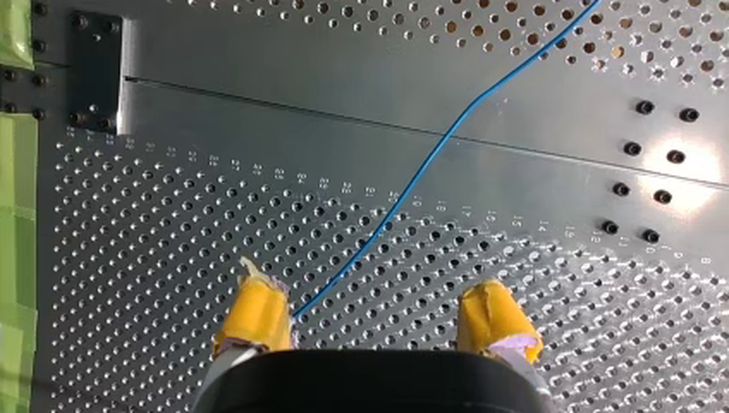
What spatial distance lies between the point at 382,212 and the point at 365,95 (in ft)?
0.311

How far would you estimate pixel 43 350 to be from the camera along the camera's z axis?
52.6cm

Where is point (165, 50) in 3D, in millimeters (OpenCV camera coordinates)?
(-168, -142, 435)

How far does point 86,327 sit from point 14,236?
0.112m

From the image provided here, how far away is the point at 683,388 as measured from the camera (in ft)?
1.344

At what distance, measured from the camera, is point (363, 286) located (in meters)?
0.444

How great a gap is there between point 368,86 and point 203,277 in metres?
0.227

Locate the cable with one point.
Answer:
(427,164)

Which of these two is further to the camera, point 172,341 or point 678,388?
point 172,341

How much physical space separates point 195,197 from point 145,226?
0.059 meters

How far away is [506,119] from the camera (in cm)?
39.3

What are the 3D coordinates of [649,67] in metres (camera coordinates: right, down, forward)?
(0.199, -0.108, 0.367)

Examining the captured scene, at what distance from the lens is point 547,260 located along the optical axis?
1.342 feet

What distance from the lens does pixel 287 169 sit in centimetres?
43.6

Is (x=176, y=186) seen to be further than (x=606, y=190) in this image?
Yes

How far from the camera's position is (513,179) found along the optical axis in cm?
40.1

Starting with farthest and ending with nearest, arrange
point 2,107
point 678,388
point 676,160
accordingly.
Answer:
1. point 2,107
2. point 678,388
3. point 676,160

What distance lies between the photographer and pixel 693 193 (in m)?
0.378
